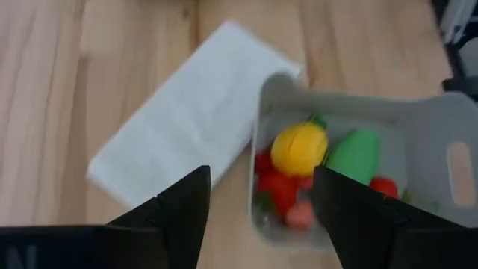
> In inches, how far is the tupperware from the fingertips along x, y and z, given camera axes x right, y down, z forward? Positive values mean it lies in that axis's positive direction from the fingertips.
[5.0, -1.5, 6.7]
